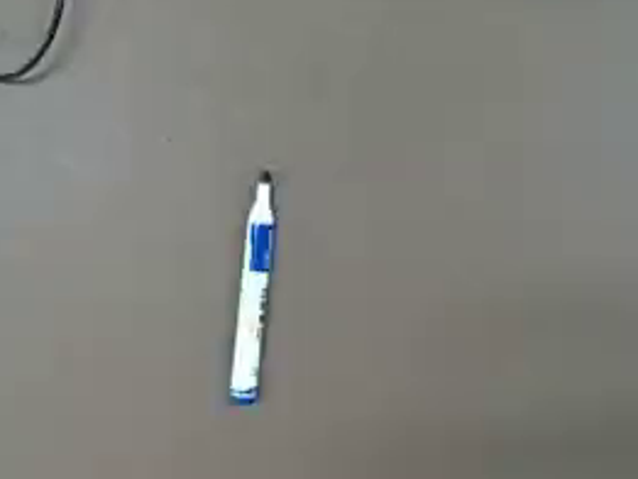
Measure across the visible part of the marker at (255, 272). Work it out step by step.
Real size ~ 13.7 cm
Edges: (242, 405), (266, 174)
Size in the image = sqrt((266 - 242)**2 + (405 - 174)**2) = 232 px
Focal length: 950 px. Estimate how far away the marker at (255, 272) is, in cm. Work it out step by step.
Distance from the camera = focal length * real size / size in the image = 950 * 13.7 / 232 = 56.1 cm
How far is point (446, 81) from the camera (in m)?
0.548
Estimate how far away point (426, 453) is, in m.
0.578
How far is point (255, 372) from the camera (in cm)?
56.4
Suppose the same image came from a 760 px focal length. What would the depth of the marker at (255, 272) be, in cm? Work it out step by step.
Distance from the camera = focal length * real size / size in the image = 760 * 13.7 / 232 = 44.9 cm
